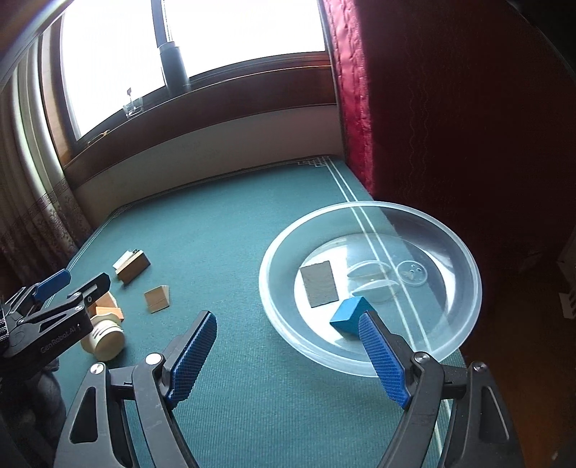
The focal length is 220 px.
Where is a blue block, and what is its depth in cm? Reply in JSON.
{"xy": [347, 315], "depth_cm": 18.0}
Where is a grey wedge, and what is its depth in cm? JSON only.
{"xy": [319, 284], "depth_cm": 21.4}
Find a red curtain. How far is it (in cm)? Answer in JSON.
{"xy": [450, 108], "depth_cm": 23.2}
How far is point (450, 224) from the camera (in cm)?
38.0
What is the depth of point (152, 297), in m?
0.237
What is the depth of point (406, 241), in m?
0.259
